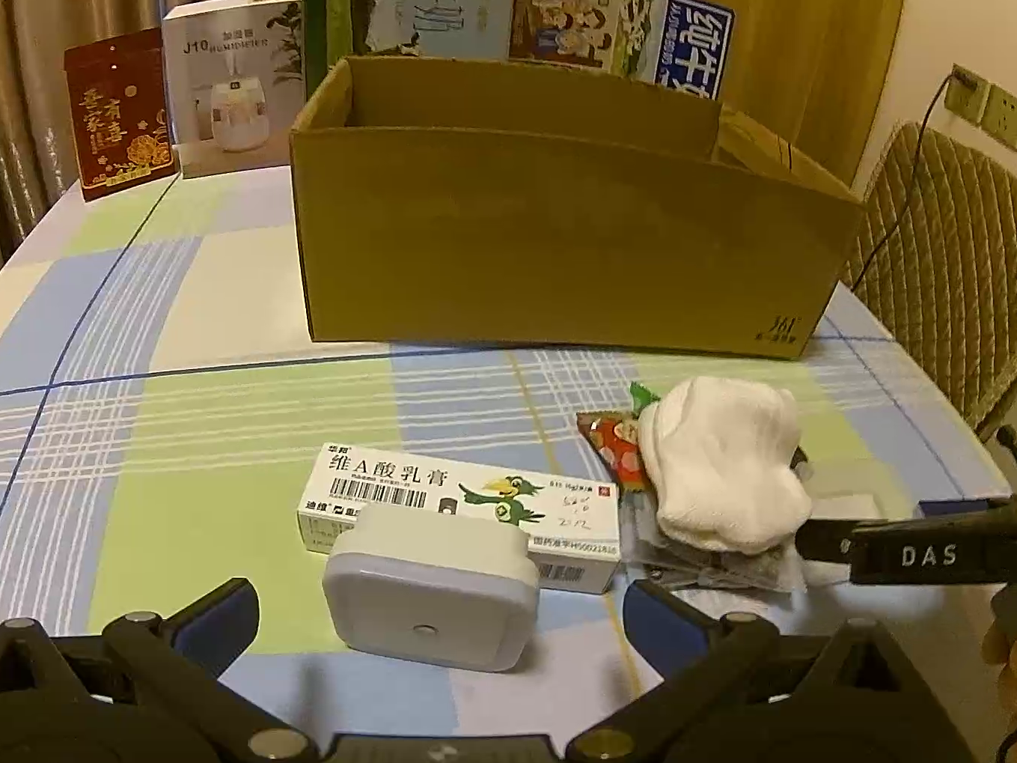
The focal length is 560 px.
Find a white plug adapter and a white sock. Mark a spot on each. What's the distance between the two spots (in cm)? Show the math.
White plug adapter: at (429, 602), depth: about 15.7 cm
White sock: at (726, 464), depth: about 20.1 cm
Difference in the image plane: about 12.1 cm
Depth difference = 20.1 - 15.7 = 4.4 cm
Total distance = sqrt(difference in the image plane^2 + depth difference^2) = sqrt(12.1^2 + 4.4^2) = 12.9 cm
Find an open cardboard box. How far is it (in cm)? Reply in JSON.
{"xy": [569, 221], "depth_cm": 26.1}
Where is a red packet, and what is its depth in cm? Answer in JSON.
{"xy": [116, 123], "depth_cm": 41.7}
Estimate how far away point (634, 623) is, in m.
0.124
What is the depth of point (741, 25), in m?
0.534
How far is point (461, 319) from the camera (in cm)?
30.9
